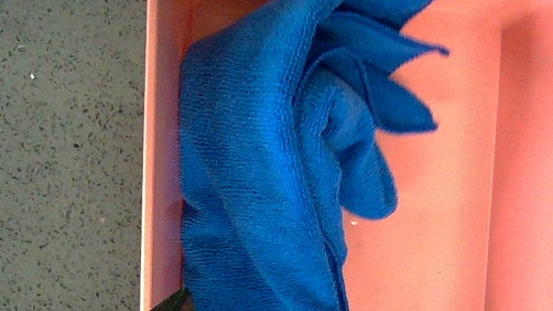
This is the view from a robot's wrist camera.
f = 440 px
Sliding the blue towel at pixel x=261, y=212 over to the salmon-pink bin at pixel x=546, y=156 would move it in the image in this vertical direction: up.
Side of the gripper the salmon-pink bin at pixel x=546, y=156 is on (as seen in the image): right
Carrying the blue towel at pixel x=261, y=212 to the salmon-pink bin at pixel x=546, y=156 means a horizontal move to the right in the frame.
